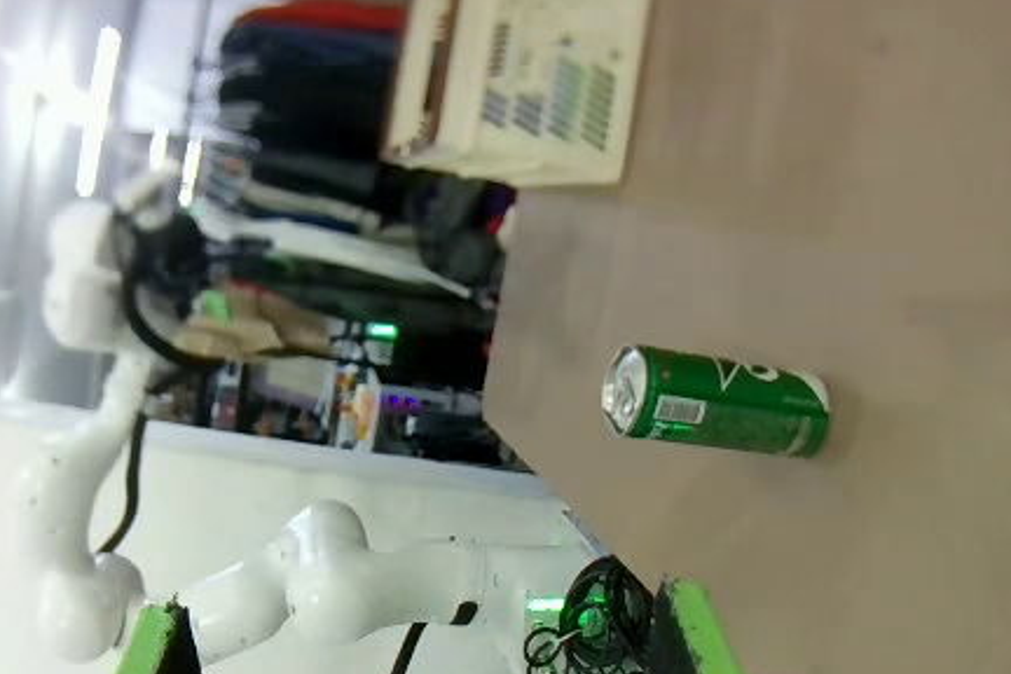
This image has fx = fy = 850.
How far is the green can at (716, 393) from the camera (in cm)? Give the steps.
Physical size ≈ 4.9 cm
Endpoints: (710, 446), (721, 358)
Size in the image = √((721 - 710)² + (446 - 358)²) = 89 px
Distance = focal length · physical size / size in the image = 850 · 4.9 / 89 = 46.8 cm
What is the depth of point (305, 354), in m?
2.15
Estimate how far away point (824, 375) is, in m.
0.47
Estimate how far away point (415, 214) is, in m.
2.07
